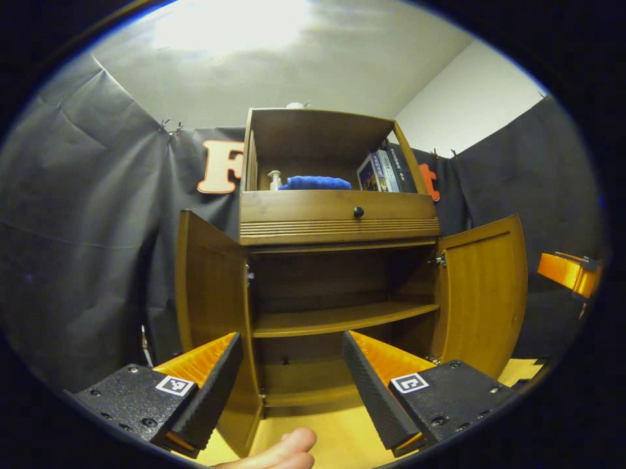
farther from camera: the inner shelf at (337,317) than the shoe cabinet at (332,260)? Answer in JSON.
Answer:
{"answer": false}
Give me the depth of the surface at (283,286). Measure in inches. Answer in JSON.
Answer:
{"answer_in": 28.6}
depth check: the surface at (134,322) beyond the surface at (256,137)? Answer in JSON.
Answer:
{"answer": false}
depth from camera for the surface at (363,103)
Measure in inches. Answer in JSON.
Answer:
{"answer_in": 67.6}
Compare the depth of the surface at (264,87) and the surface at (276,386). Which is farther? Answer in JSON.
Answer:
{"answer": "surface at (264,87)"}
